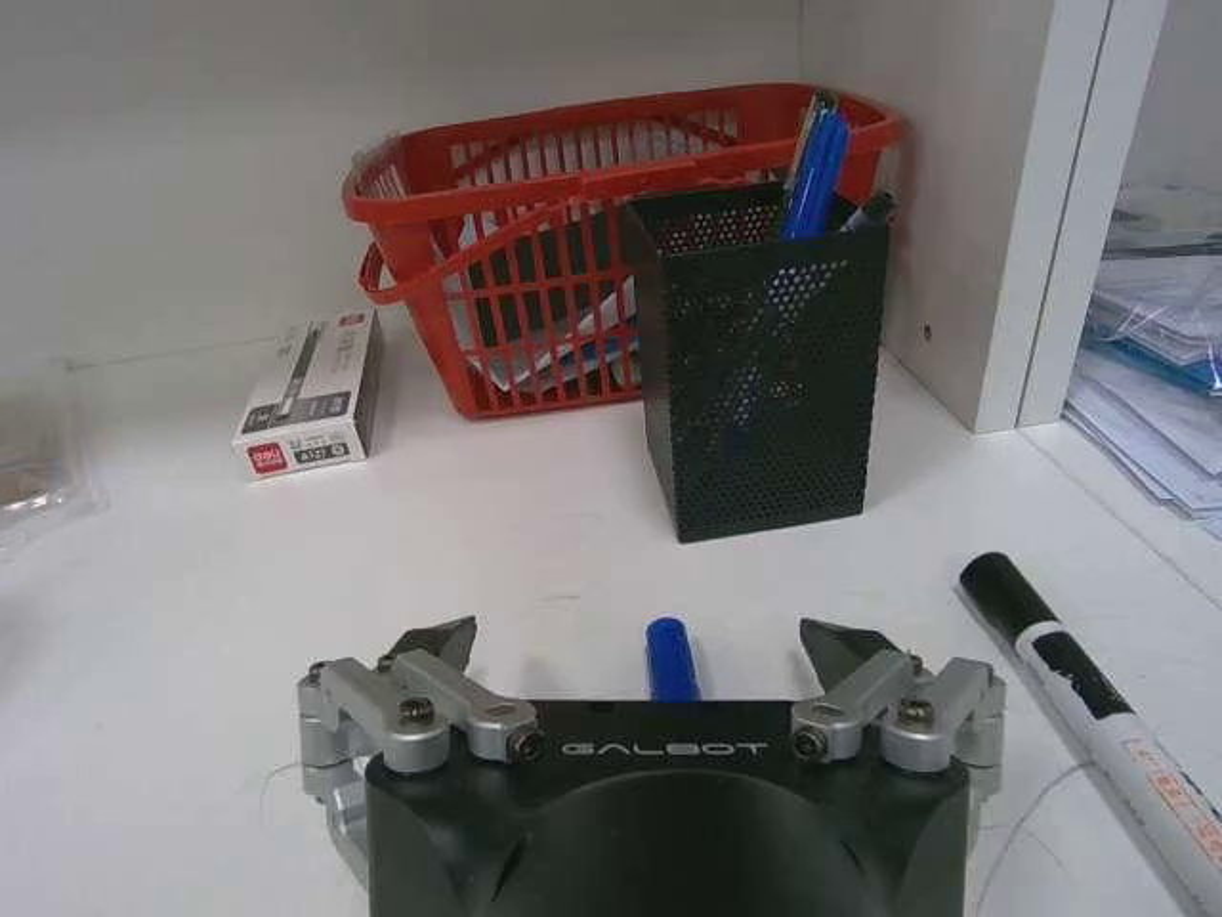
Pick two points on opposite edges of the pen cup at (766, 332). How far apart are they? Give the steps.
True size: about 12.9 cm
Edges: (749, 186), (789, 523)
Size in the image = sqrt((789 - 749)^2 + (523 - 186)^2) = 339 px
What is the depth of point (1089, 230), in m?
0.27
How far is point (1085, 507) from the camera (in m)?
0.27
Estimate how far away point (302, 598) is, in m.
0.28
